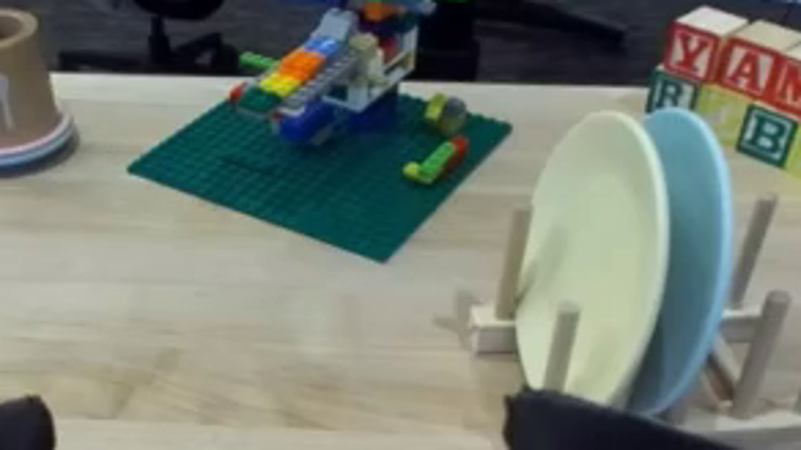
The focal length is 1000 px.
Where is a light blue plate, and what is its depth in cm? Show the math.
Location: (695, 171)
Endpoints: (676, 401), (693, 113)
Span in the image = sqrt((693 - 676)^2 + (401 - 113)^2) = 289 px
Actual span ≈ 9.9 cm
Depth = focal length * actual span / span in the image = 1000 * 9.9 / 289 = 34.3 cm
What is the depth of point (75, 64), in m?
2.492
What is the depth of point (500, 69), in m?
2.468
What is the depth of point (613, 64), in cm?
250.0
